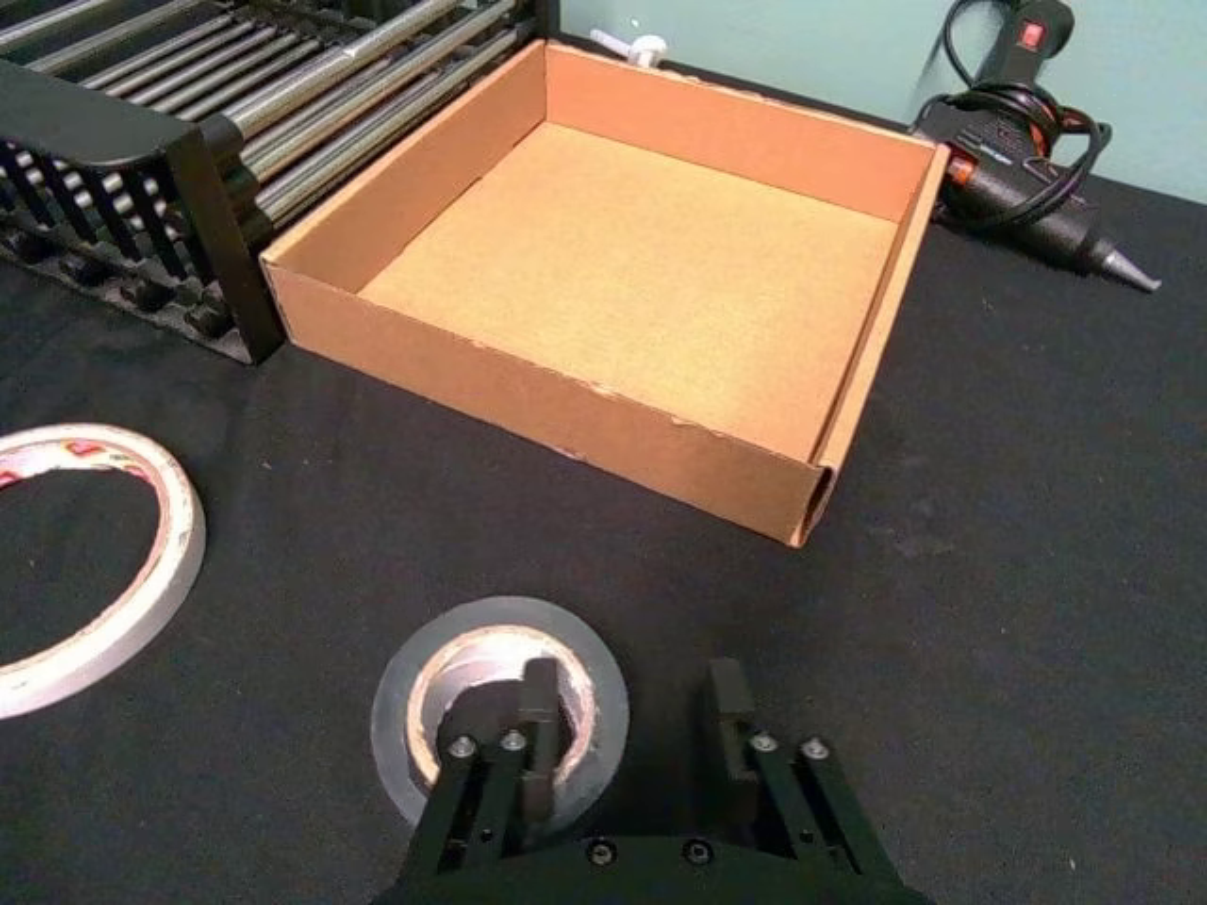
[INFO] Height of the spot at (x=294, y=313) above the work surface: 18 mm
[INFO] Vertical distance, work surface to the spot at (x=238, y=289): 33 mm
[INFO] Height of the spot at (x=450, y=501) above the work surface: 0 mm
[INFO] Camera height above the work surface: 194 mm
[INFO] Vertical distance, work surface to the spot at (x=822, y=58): 18 mm
